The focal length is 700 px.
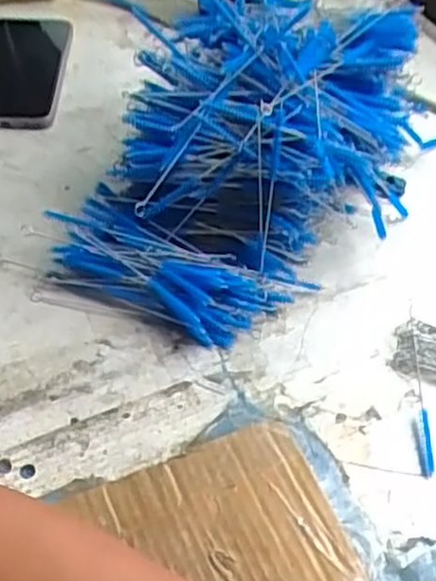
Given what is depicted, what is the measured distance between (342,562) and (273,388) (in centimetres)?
12.3

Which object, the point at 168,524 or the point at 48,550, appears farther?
the point at 168,524

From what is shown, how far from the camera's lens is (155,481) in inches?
15.54

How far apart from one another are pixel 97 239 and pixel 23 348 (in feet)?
0.295

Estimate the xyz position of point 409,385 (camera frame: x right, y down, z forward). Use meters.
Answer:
(0.127, 0.063, 0.453)

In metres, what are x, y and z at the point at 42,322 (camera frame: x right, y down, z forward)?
(-0.119, 0.023, 0.483)

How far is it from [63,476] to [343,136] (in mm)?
284

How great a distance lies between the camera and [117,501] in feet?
1.273

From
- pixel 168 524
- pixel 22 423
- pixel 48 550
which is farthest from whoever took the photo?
pixel 22 423

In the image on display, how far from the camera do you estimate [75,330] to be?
47.8 cm

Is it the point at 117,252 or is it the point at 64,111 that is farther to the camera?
the point at 64,111

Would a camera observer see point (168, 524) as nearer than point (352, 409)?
Yes

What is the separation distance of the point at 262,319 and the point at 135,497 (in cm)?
15.4

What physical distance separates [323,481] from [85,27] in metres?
0.558

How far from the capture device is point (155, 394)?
0.443m

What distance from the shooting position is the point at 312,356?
18.37 inches

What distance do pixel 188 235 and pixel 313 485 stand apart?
20.6cm

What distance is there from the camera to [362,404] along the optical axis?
43.9cm

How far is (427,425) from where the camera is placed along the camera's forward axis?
43.1cm

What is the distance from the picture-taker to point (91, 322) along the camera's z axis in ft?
1.588

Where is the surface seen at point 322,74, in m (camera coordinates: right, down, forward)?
(0.071, -0.144, 0.490)

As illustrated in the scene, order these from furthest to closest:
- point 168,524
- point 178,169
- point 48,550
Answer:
point 178,169 > point 168,524 > point 48,550

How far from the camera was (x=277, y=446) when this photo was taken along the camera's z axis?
410 millimetres
